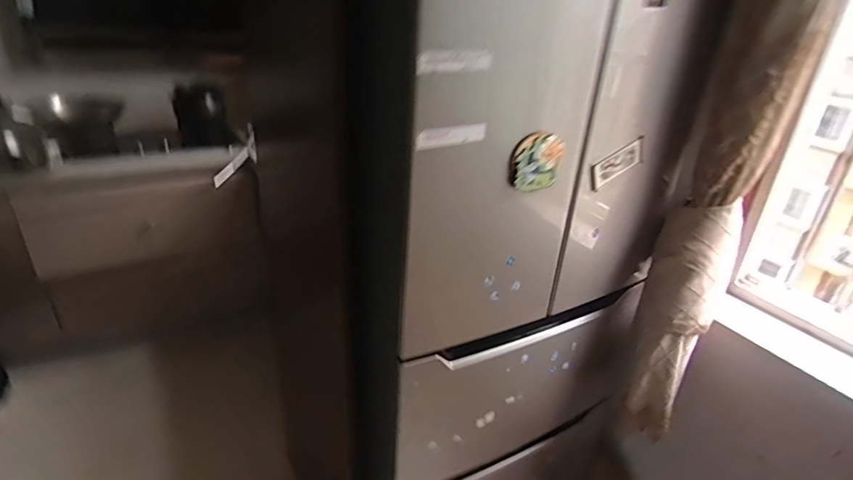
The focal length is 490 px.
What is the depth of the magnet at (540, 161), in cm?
77.7
